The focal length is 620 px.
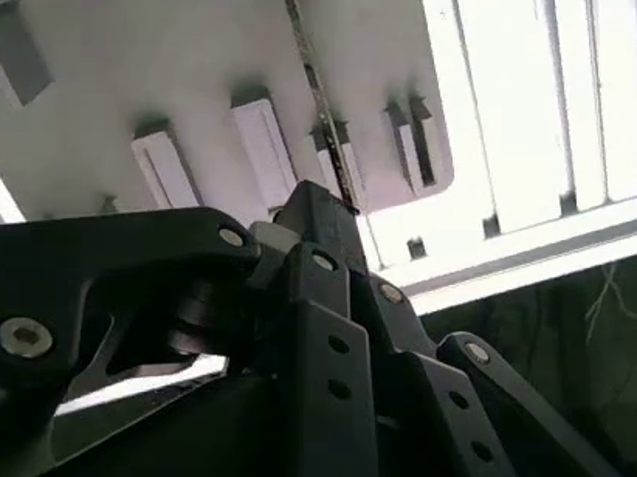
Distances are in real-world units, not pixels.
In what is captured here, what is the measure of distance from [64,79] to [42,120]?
0.073 feet

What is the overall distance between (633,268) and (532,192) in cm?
120.5

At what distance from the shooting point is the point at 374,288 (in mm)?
131

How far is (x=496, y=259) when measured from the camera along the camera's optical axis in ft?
1.104

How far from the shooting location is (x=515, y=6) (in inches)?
10.70

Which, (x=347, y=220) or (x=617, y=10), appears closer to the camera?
(x=347, y=220)

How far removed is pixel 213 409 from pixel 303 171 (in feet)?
0.713

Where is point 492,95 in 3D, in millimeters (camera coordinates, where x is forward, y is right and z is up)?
(291, 80, 66)

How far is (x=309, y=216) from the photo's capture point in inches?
5.92

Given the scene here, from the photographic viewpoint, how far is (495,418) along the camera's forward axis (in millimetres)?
113

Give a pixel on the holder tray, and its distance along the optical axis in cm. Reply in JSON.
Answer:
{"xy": [186, 24], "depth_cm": 25.6}

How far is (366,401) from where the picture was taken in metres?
0.086

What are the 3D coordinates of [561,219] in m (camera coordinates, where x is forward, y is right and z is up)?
(0.326, 0.125, 0.010)

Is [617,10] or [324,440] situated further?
[617,10]

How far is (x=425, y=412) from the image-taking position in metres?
0.092

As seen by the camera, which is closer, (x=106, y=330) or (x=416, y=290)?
(x=106, y=330)

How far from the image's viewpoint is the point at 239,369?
0.112 meters

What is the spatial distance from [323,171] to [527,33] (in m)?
0.109
